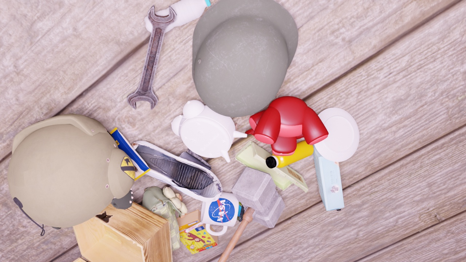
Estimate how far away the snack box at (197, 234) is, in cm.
101.8
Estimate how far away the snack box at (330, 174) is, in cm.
88.8
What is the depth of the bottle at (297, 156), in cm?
83.0
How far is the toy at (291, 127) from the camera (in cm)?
76.4
